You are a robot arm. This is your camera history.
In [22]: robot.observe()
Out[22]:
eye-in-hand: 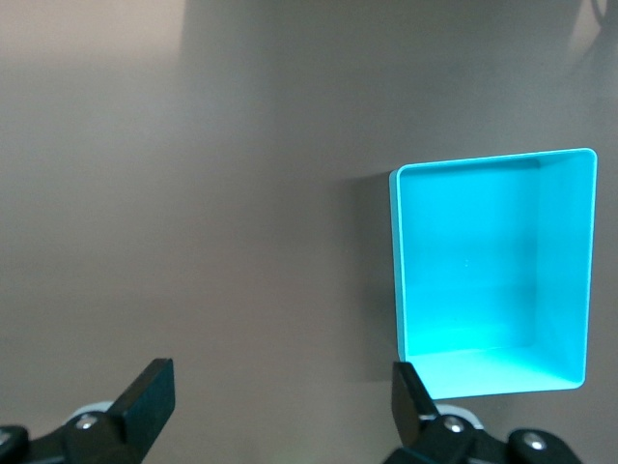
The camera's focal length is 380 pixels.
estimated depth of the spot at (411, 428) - 121mm.
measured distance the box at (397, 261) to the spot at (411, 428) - 430mm.
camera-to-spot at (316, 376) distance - 611mm.
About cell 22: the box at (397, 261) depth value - 540mm.
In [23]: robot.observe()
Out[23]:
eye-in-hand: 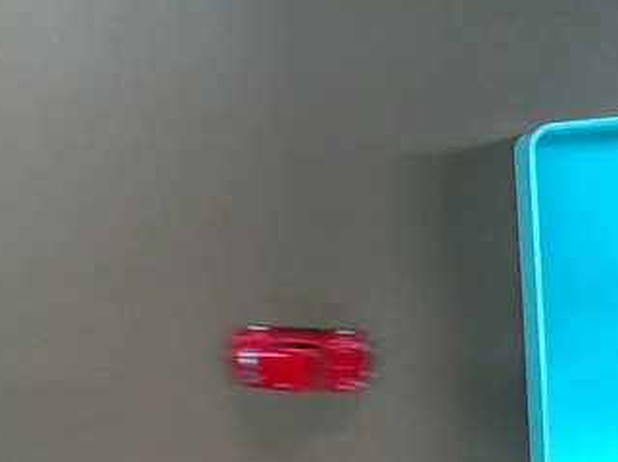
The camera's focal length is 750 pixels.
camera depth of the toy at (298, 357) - 551mm.
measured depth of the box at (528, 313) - 537mm.
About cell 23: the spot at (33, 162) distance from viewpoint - 579mm.
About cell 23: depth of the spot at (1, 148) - 580mm.
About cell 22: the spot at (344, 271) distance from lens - 578mm.
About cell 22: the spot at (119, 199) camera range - 566mm.
